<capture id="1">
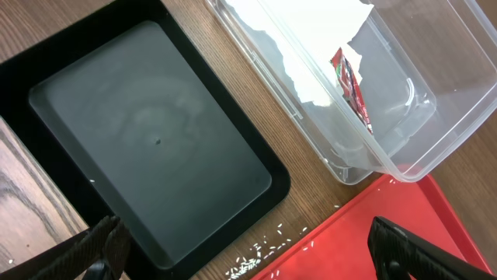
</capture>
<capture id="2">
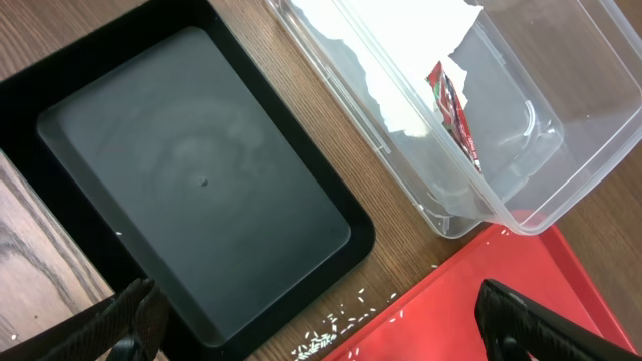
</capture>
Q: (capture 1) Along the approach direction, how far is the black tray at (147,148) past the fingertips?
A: 182 mm
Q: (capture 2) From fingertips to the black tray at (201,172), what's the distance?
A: 227 mm
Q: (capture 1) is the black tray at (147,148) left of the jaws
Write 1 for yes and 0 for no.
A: 1
